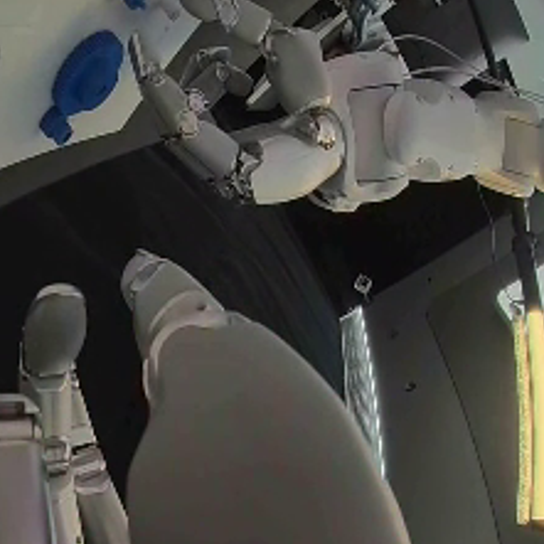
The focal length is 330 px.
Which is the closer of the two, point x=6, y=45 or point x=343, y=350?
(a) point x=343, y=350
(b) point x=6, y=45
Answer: b
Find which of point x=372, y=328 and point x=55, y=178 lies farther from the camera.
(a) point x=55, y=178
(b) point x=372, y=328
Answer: b
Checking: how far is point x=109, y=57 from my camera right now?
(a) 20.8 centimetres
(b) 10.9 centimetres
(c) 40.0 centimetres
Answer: a
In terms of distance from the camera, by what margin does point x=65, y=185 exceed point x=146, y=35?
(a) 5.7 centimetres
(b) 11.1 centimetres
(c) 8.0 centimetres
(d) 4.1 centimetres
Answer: b
